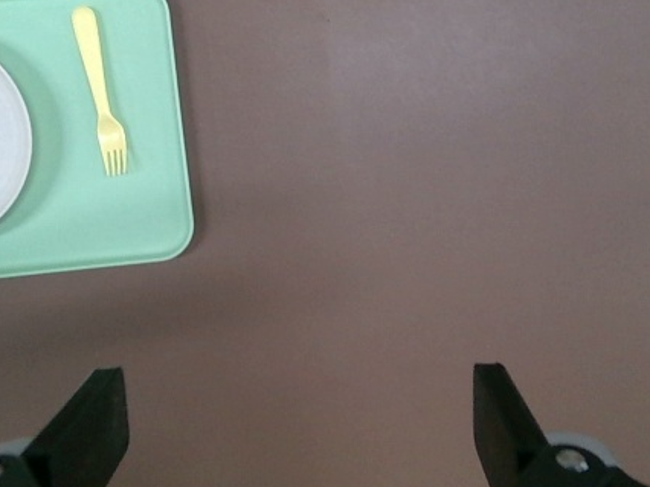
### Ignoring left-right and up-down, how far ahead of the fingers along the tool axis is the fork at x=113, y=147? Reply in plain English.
Only counting the approach direction, the fork at x=113, y=147 is forward of the fingertip plane by 0.401 m.

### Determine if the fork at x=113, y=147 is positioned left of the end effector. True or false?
True

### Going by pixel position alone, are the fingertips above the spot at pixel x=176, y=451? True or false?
True.

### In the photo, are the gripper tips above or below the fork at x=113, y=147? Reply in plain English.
The gripper tips appear below the fork at x=113, y=147 in the photo.

